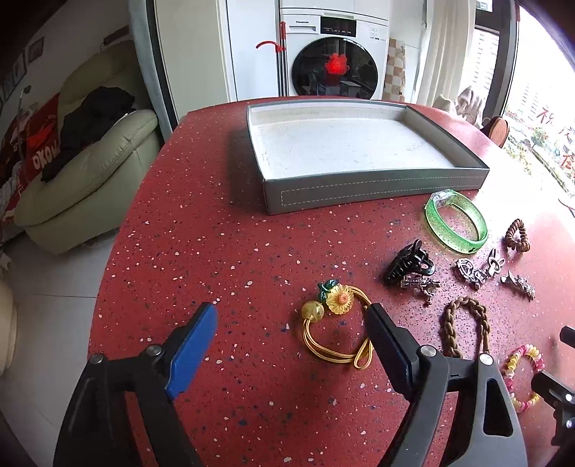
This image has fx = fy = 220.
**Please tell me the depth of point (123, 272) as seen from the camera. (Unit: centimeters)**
Around 15.9 cm

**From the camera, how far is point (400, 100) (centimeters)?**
Around 107.9 cm

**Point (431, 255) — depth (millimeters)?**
Around 158 mm

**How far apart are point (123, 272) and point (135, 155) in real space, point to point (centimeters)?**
Around 74.6 cm

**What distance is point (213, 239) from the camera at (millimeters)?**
Around 177 mm

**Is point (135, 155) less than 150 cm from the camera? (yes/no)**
Yes

